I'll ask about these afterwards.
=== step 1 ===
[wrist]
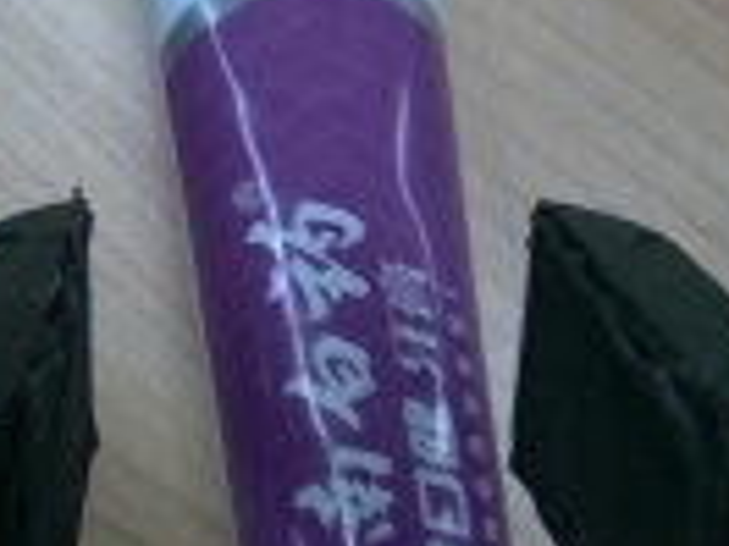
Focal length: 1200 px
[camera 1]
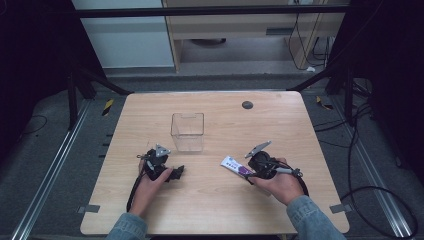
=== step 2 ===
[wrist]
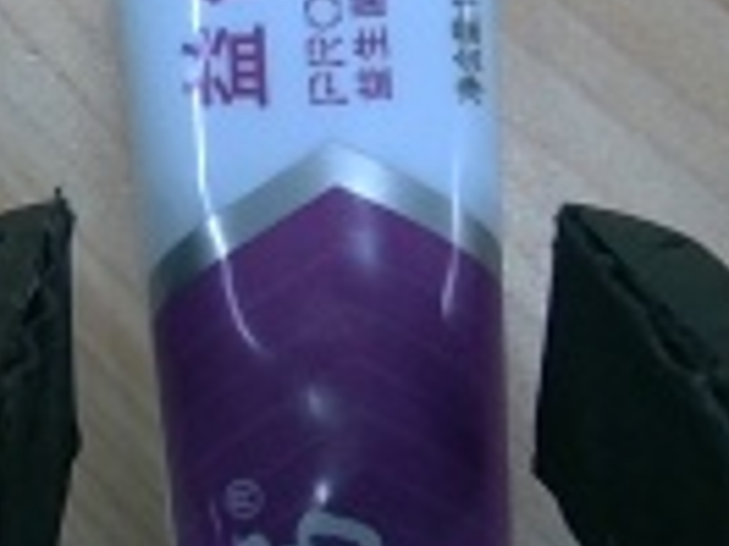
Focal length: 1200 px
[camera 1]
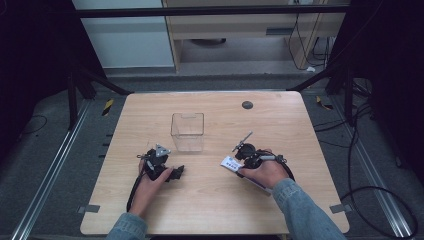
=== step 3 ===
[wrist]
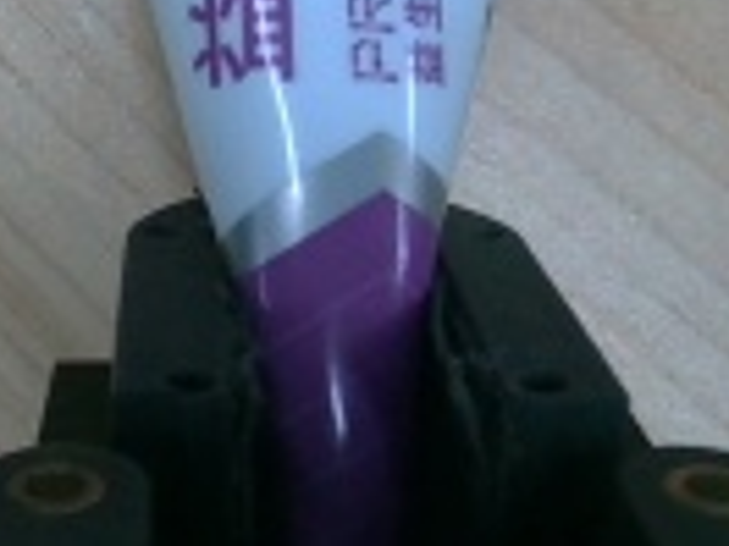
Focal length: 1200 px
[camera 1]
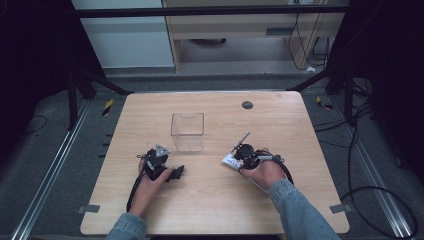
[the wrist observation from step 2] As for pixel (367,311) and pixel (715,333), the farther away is pixel (367,311).
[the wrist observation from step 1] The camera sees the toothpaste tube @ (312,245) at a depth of 130 mm.
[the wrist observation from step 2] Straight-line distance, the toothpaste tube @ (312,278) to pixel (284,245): 4 mm.
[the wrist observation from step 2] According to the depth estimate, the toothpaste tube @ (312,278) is 112 mm from the camera.
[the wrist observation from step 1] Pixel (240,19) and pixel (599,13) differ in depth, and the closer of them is pixel (240,19).
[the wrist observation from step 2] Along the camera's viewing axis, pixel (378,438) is 110 mm out.
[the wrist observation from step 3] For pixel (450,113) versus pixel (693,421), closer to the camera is pixel (450,113).
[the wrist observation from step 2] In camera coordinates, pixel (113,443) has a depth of 128 mm.
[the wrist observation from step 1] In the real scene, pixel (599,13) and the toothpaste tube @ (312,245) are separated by 59 mm, point to point.
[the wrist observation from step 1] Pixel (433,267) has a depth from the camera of 135 mm.
